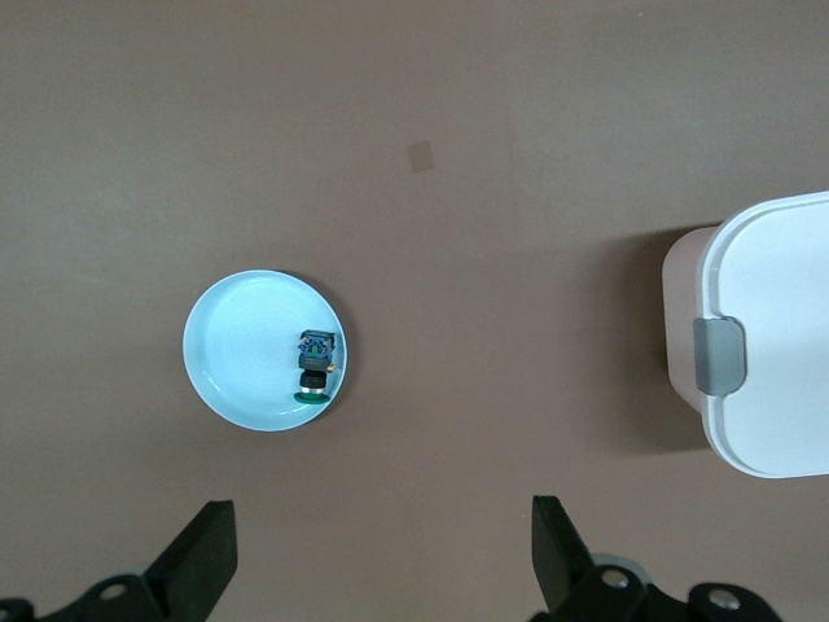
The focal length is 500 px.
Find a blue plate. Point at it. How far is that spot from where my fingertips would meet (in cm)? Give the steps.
Where the fingertips would meet: pixel (387, 506), depth ≈ 16.4 cm
Blue plate: pixel (246, 324), depth ≈ 57.0 cm
Ahead = object depth - fingertip depth = 57.0 - 16.4 = 40.6 cm
Right of the fingertips ≈ -18.5 cm
Down from the fingertips ≈ -5.3 cm
Distance = sqrt(ahead^2 + right^2 + down^2) = sqrt(40.6^2 + (-18.5)^2 + (-5.3)^2) = 44.9 cm
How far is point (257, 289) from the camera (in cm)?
56.3
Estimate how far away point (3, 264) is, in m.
0.573
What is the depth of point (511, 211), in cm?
54.4
